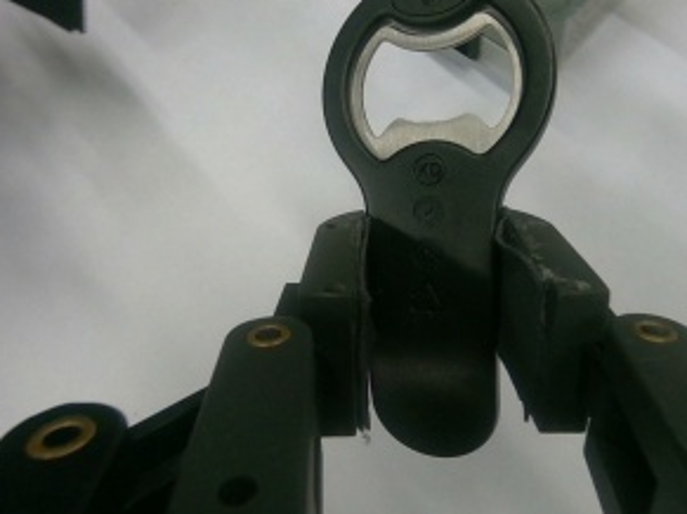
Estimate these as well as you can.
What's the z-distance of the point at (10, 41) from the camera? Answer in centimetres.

26.1 centimetres

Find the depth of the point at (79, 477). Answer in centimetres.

5.4 centimetres

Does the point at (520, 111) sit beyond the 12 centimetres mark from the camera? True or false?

false

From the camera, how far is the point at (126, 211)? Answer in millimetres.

213 millimetres

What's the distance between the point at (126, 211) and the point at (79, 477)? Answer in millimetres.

173 millimetres

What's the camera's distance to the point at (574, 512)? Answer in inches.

5.4 inches

